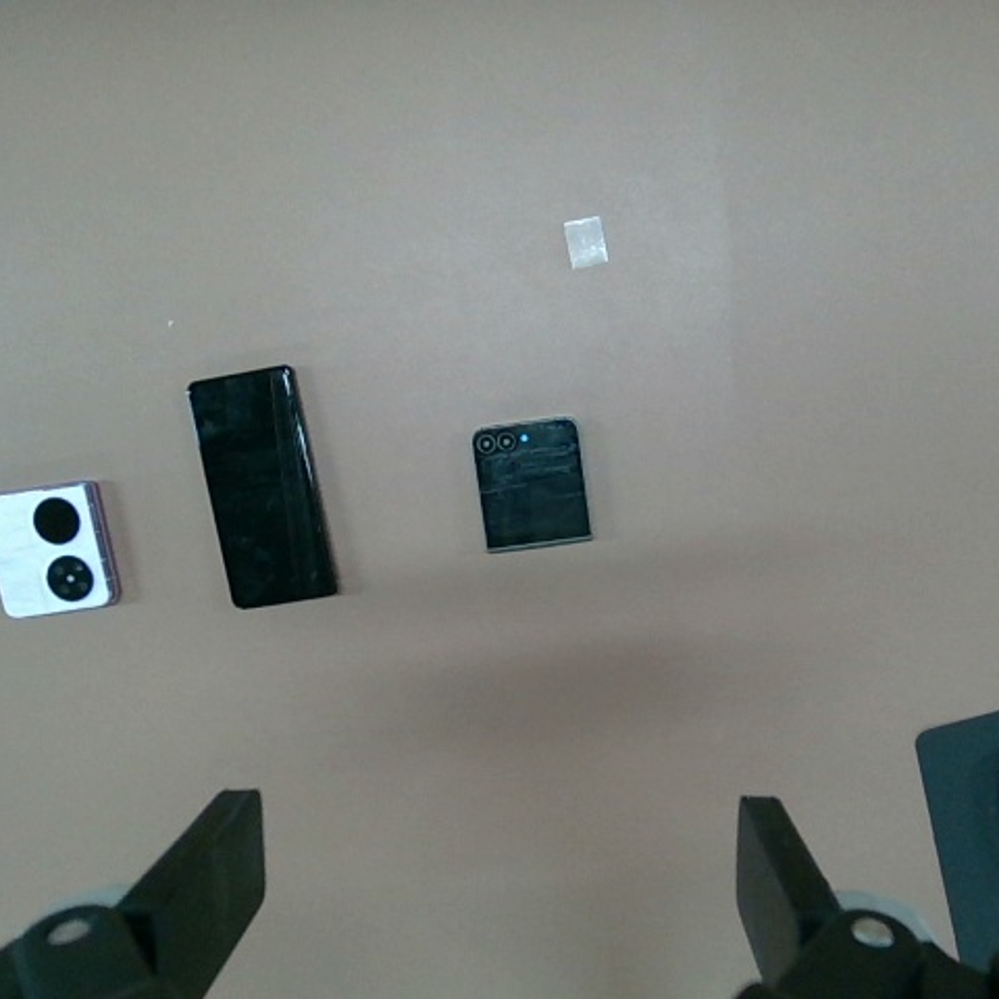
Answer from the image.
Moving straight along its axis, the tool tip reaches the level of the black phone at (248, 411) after 15 in.
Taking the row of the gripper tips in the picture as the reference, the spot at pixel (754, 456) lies above it.
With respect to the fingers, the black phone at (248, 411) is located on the left.
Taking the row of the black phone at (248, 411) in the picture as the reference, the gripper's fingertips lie below it.
